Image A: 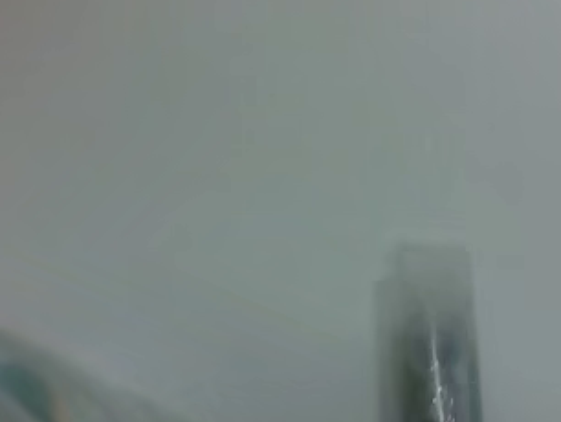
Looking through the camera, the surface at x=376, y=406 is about 0.21m away.
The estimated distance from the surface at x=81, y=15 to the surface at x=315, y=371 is 0.09m.
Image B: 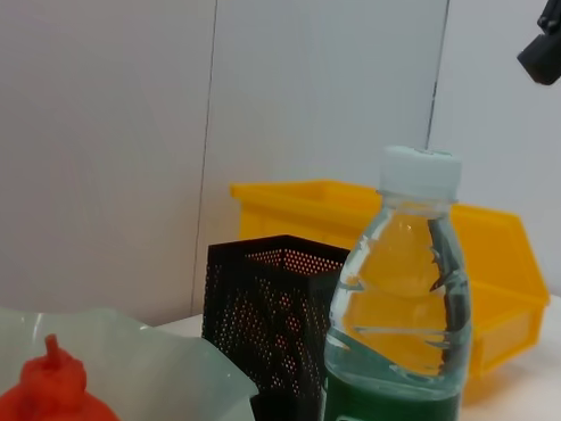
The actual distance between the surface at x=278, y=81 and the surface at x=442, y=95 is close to 0.32m.
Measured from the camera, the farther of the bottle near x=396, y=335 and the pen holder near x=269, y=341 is the pen holder.
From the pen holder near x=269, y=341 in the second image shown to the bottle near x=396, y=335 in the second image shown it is 0.13m.
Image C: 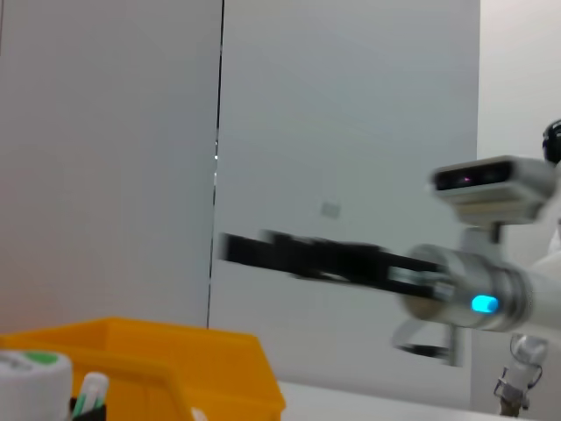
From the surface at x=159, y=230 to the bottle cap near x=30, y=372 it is 0.60m.
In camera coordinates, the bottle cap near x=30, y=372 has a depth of 0.15m.
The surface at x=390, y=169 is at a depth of 0.77m.
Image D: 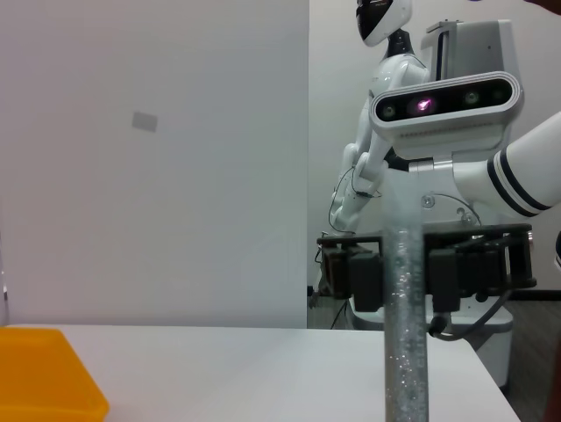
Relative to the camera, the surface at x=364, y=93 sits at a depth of 2.33m.
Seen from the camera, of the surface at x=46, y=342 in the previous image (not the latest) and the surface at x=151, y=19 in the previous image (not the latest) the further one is the surface at x=151, y=19 in the previous image (not the latest).
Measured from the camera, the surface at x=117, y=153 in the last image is 0.66m away.
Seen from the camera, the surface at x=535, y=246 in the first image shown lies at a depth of 0.22m.
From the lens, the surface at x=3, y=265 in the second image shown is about 0.46m away.
